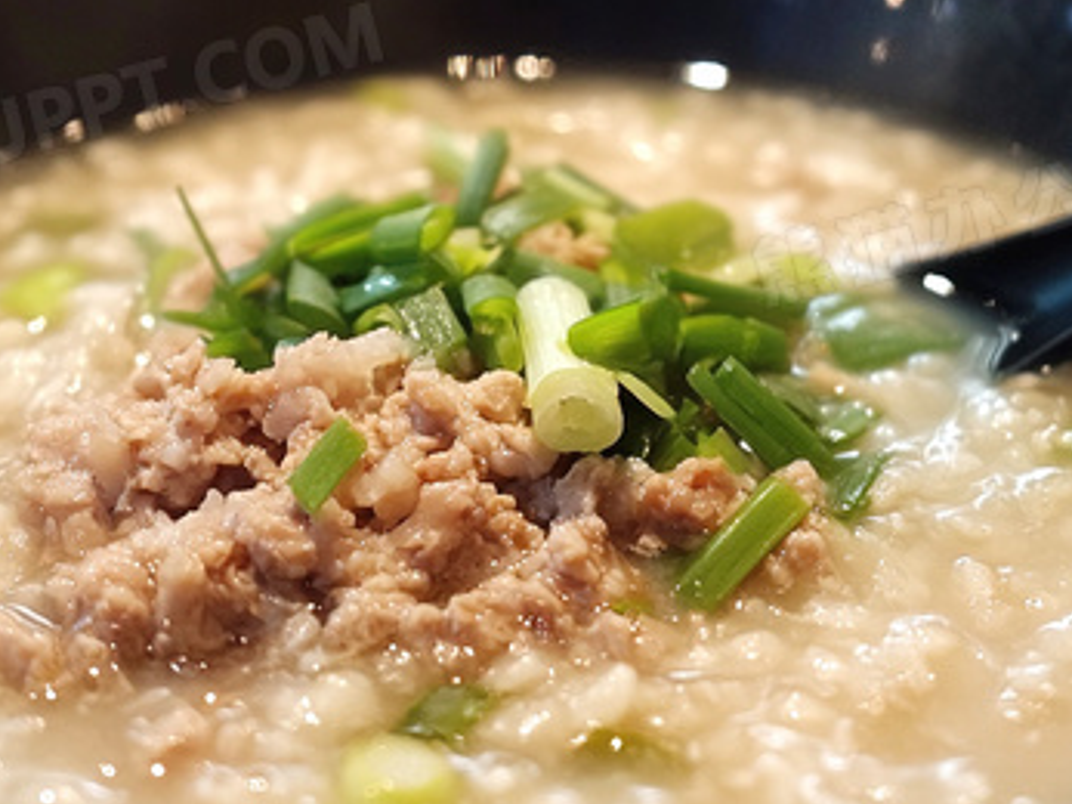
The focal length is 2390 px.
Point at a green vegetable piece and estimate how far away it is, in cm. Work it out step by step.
Location: (563, 372)
Edge pixels: (536, 279), (588, 449)
Size in pixels = √((588 − 536)² + (449 − 279)²) = 178 px
Physical size ≈ 1.7 cm
Distance from the camera = focal length × physical size / size in pixels = 2390 × 1.7 / 178 = 22.8 cm
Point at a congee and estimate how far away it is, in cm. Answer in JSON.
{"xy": [489, 508], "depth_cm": 21.7}
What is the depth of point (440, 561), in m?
0.215
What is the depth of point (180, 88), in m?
0.304
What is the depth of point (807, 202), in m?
0.286
